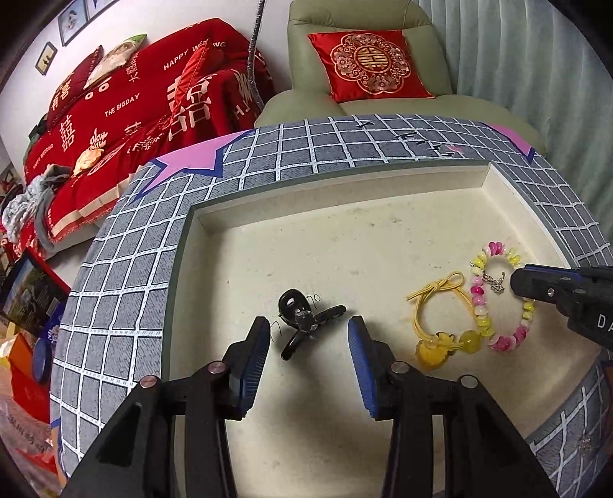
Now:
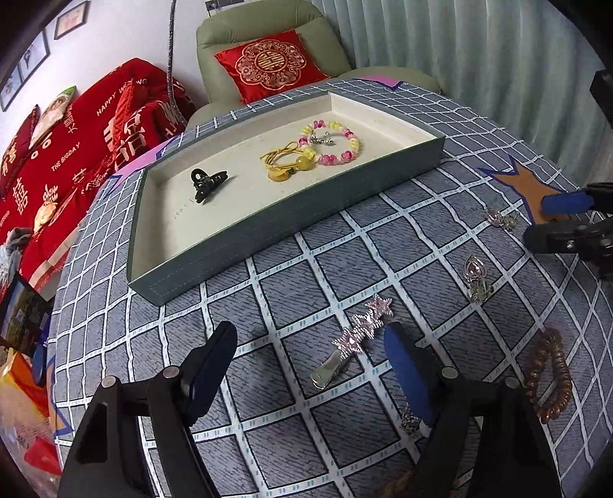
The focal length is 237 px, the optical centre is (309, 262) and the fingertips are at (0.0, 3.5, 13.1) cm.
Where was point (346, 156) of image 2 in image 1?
[519, 338]
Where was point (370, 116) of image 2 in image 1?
[538, 239]
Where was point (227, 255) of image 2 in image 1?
out of view
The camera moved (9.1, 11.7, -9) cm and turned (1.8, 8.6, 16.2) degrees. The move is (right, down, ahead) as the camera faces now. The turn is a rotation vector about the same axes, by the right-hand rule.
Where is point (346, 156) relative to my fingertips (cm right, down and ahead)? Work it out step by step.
Match in image 1: (519, 338)
Lens distortion: too large to triangulate
Depth by eye: about 20.9 cm
Right of the camera: about 3.6 cm
Down from the camera: about -10.1 cm
Offset = (right, down, depth) - fingertips = (3.6, -10.1, 20.9) - (0.0, 3.5, 13.1) = (3.6, -13.6, 7.8) cm
Between the fingers? no
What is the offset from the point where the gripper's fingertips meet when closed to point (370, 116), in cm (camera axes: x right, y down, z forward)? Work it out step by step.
Match in image 1: (538, 239)
Lens distortion: too large to triangulate
Depth by eye: about 24.9 cm
Right of the camera: about 7.6 cm
Down from the camera: about -18.3 cm
Offset = (right, down, depth) - fingertips = (7.6, -18.3, 24.9) - (0.0, 3.5, 13.1) = (7.6, -21.8, 11.8) cm
Between the fingers? no
